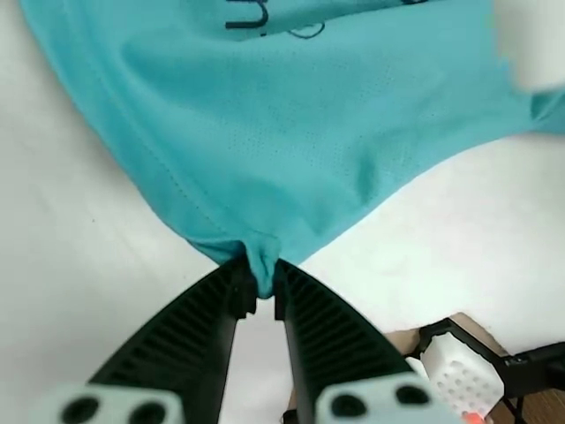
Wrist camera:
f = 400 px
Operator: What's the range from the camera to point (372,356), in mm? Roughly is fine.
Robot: around 87mm
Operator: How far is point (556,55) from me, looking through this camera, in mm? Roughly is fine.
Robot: around 141mm
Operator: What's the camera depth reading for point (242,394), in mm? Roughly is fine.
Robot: around 238mm
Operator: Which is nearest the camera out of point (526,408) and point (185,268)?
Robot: point (185,268)
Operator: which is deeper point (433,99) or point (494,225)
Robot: point (494,225)
